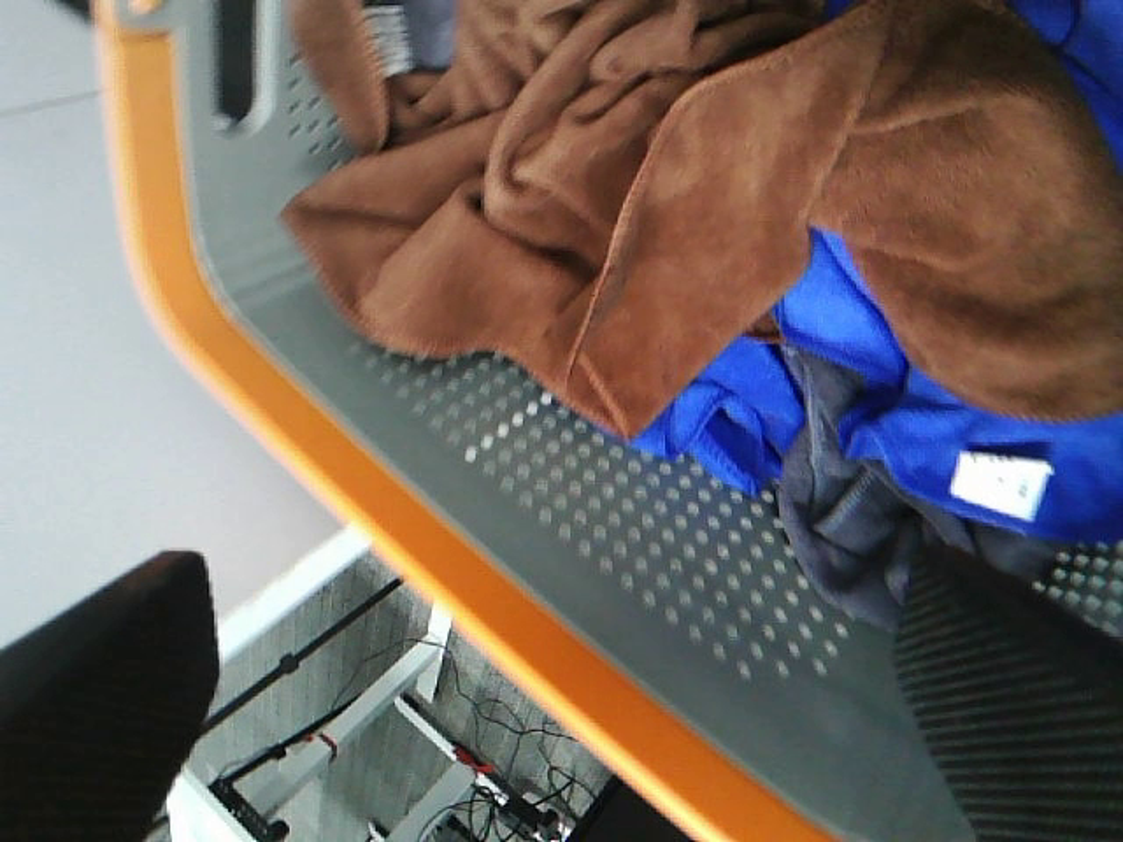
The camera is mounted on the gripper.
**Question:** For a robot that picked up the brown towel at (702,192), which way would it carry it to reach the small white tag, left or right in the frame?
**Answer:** Right.

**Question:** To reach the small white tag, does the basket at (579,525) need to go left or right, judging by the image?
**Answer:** Right.

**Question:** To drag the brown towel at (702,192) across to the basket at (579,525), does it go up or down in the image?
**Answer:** Down.

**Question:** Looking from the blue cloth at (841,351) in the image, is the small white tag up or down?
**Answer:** Down.

